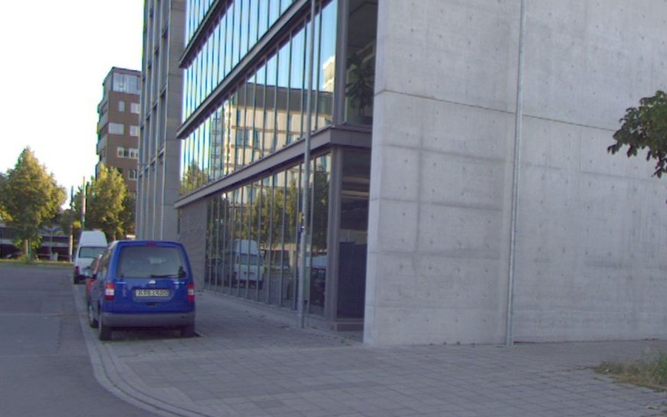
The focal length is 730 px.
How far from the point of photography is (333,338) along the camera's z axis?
1239 centimetres

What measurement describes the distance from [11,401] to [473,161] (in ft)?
29.9

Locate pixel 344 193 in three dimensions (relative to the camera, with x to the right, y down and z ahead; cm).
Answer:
(27, -35, 1885)

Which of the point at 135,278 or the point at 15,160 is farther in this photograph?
the point at 15,160

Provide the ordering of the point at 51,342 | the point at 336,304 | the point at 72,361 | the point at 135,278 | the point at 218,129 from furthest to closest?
the point at 218,129 > the point at 336,304 > the point at 135,278 > the point at 51,342 > the point at 72,361

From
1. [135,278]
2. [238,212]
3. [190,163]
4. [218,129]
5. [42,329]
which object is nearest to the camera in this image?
[135,278]

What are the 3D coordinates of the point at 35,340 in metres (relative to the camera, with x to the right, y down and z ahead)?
(-5.10, 2.17, 12.40)

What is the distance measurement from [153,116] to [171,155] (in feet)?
15.7

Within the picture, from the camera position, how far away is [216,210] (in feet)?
90.4

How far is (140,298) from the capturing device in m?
13.2

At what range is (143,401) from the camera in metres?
7.55

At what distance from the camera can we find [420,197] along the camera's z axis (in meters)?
13.1

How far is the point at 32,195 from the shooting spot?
7614 centimetres

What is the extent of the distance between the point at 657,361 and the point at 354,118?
8317mm

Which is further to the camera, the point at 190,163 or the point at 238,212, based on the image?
the point at 190,163

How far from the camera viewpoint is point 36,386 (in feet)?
26.6

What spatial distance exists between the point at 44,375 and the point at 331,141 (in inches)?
340

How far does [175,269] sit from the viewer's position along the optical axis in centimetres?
1346

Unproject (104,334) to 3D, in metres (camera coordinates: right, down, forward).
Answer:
(-4.14, 2.18, 13.10)

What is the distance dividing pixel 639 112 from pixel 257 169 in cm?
1346

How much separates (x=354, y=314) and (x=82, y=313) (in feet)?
22.9

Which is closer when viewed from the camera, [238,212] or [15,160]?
[238,212]

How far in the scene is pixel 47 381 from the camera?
842cm
